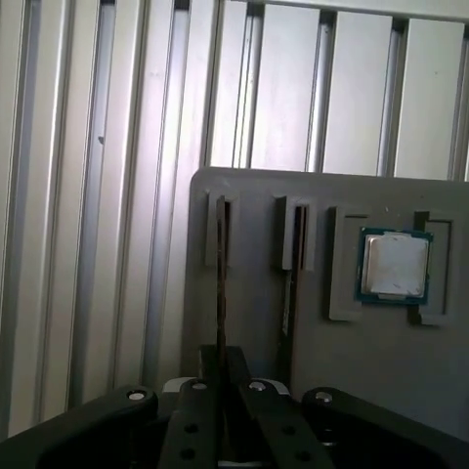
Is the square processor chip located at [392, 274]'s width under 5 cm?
yep
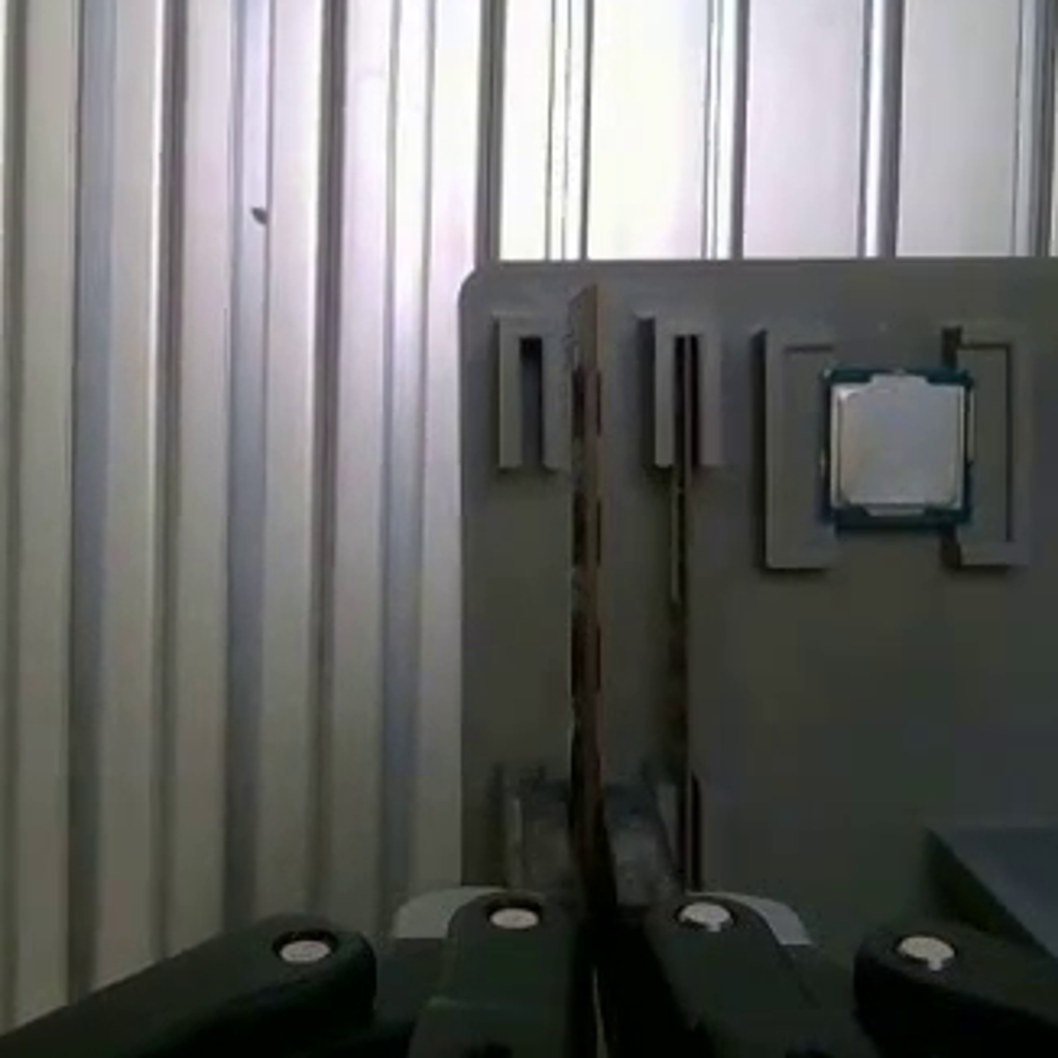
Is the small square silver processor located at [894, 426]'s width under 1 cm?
nope
